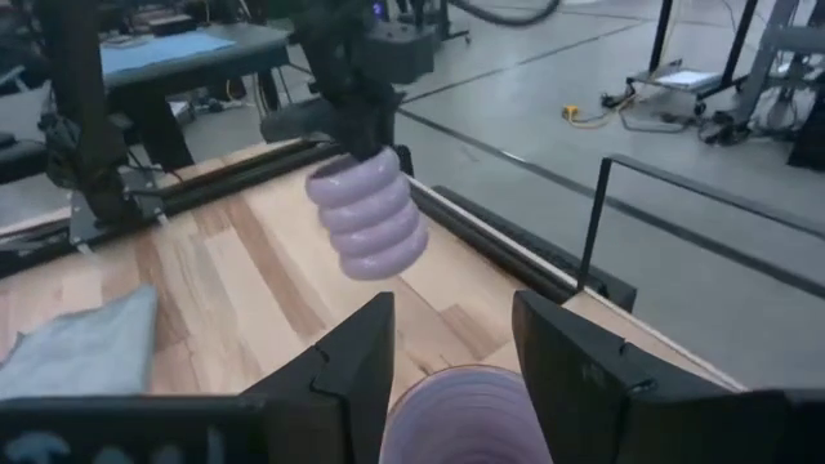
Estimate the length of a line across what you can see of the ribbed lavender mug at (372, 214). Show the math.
Physical size ≈ 7.3 cm
Edges: (330, 232), (410, 198)
Size in the image = √((410 − 330)² + (232 − 198)²) = 87 px
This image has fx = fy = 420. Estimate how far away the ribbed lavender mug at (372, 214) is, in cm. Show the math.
Distance from the camera = focal length × physical size ÷ size in the image = 420 × 7.3 ÷ 87 = 35.2 cm
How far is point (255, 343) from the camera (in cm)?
42.6
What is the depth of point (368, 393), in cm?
7.3
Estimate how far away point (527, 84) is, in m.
3.560
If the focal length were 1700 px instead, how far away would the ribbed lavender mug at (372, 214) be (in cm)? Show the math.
Distance from the camera = focal length × physical size ÷ size in the image = 1700 × 7.3 ÷ 87 = 142.6 cm
